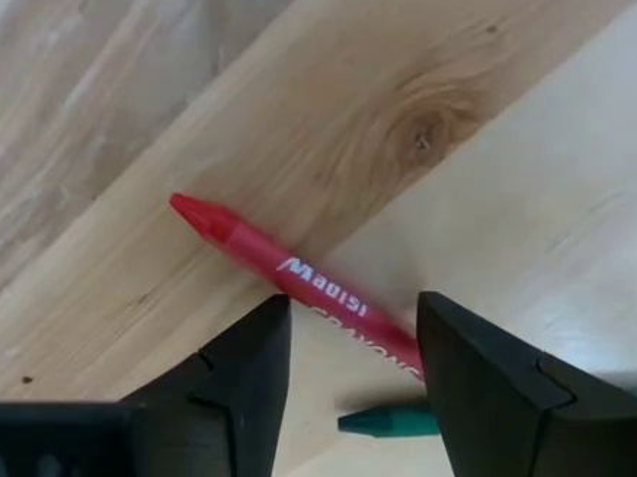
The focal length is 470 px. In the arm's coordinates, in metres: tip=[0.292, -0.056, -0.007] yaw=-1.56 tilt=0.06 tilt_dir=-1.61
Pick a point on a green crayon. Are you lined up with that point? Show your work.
Green crayon: at (391, 422)
Spot straight below the gripper: (358, 316)
Gap right in the image ≈ 0.010 m
Gap up in the image ≈ -0.031 m
Image right, in the arm's axes = (cos(yaw), sin(yaw)) = (cos(-1.56), sin(-1.56)) = (0.011, -1.000)
Image up, in the arm's axes = (-sin(yaw), cos(yaw)) = (1.000, 0.011)
Move = gap right × image right + gap up × image up = 0.010 × (0.011, -1.000) + (-0.031) × (1.000, 0.011) = (-0.031, -0.010) m
Goal = tip + move = (0.292, -0.056) + (-0.031, -0.010) = (0.261, -0.066) m
Length of the move = √((-0.031)² + (-0.010)²) = 0.033 m
Lined up (within 0.02 m)? 0.033 ≥ 0.02, so no
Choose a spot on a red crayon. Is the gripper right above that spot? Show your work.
Red crayon: at (282, 269)
Spot straight below the gripper: (358, 316)
Gap right in the image ≈ -0.017 m
Gap up in the image ≈ 0.013 m
Image right, in the arm's axes = (cos(yaw), sin(yaw)) = (cos(-1.56), sin(-1.56)) = (0.011, -1.000)
Image up, in the arm's axes = (-sin(yaw), cos(yaw)) = (1.000, 0.011)
Move = gap right × image right + gap up × image up = -0.017 × (0.011, -1.000) + 0.013 × (1.000, 0.011) = (0.013, 0.017) m
Goal = tip + move = (0.292, -0.056) + (0.013, 0.017) = (0.305, -0.039) m
Length of the move = √(0.013² + 0.017²) = 0.021 m
Lined up (within 0.02 m)? 0.021 ≥ 0.02, so no
